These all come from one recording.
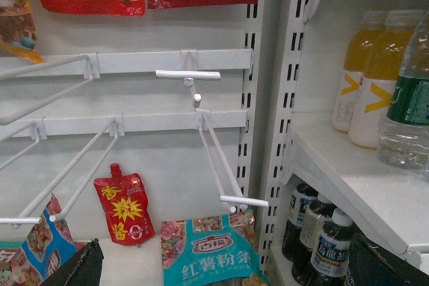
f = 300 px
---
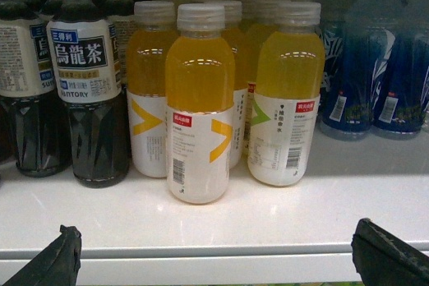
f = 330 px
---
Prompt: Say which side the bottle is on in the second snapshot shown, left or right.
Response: right

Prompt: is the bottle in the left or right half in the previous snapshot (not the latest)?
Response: right

